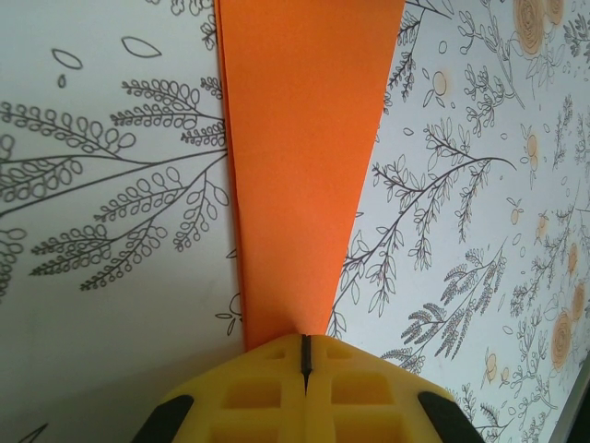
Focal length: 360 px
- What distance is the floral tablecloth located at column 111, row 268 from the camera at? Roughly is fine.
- Looks like 7 centimetres.
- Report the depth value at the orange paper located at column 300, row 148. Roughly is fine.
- I'd estimate 9 centimetres.
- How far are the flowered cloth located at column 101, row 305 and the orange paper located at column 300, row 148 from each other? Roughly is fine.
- Roughly 6 centimetres.
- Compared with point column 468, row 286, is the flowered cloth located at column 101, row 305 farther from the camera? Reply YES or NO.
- NO
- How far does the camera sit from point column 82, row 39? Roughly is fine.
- I'd estimate 6 centimetres.
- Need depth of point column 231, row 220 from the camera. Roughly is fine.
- Estimated at 8 centimetres.
